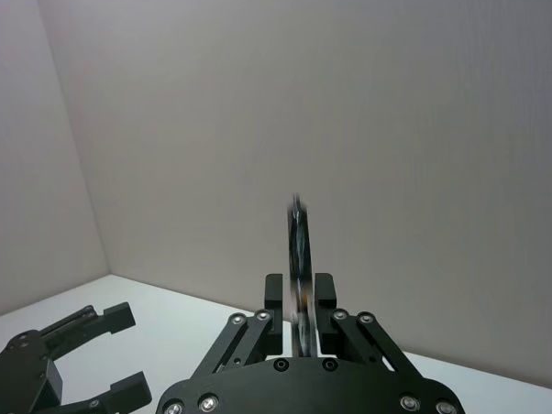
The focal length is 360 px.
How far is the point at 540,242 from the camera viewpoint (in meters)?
0.283

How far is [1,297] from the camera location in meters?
0.740

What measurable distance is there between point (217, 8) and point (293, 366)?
447mm

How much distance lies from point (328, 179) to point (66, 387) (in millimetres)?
400

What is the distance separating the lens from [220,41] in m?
0.452

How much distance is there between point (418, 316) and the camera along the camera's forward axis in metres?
0.372

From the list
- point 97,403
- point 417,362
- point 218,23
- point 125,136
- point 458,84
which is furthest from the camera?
point 125,136

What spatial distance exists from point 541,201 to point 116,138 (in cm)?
68.1

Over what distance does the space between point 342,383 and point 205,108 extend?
0.454 meters

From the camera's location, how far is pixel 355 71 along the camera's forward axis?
347 millimetres

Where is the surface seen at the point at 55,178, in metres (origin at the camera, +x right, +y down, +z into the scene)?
(-0.499, -0.065, 0.809)

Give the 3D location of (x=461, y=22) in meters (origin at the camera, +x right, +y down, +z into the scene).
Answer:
(0.145, -0.145, 0.279)

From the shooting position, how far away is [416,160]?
331 mm

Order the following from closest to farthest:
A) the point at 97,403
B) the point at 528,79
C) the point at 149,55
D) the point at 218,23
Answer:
the point at 97,403
the point at 528,79
the point at 218,23
the point at 149,55

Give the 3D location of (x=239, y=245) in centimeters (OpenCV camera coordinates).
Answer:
(-5.4, 5.8, 53.4)

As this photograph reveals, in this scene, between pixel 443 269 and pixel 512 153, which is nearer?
pixel 512 153

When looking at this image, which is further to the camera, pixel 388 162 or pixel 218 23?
pixel 218 23

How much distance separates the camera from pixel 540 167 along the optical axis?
0.887 ft

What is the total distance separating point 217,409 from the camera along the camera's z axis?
0.335 feet

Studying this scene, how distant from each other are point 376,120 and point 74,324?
1.007 ft

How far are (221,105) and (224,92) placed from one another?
1.8 centimetres

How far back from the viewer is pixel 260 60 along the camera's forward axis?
41.9cm

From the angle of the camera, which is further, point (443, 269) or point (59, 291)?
point (59, 291)
